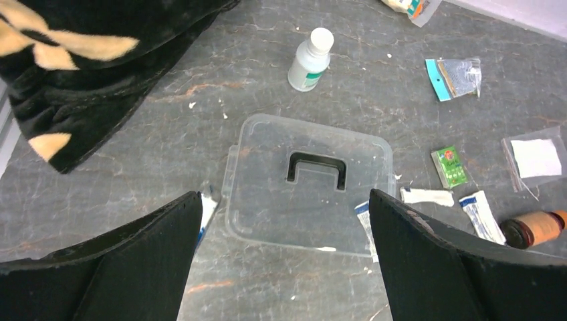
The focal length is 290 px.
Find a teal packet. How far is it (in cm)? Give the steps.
Location: (455, 76)
Edges: (430, 80), (481, 78)
Size in pixels = √((481 - 430)² + (80 - 78)²) = 51 px
Real size ≈ 8.7 cm
Distance = focal length · real size / size in pixels = 290 · 8.7 / 51 = 49.5 cm
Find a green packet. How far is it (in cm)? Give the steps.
Location: (445, 156)
Edges: (442, 149), (456, 185)
Size in pixels = √((456 - 442)² + (185 - 149)²) = 39 px
Real size ≈ 5.7 cm
Distance = focal length · real size / size in pixels = 290 · 5.7 / 39 = 42.4 cm
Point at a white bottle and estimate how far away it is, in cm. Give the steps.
Location: (309, 65)
Edges: (296, 51), (327, 67)
Size in pixels = √((327 - 296)² + (67 - 51)²) = 35 px
Real size ≈ 4.5 cm
Distance = focal length · real size / size in pixels = 290 · 4.5 / 35 = 37.3 cm
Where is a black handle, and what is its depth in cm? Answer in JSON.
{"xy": [298, 157], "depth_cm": 38.3}
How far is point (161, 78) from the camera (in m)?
0.396
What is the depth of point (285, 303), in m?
0.365
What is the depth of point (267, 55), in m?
0.434
